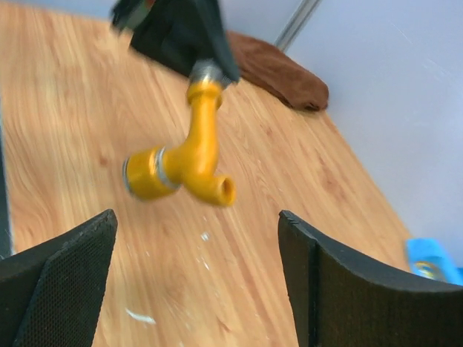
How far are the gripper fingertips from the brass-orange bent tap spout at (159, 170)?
Approx. 74 mm.

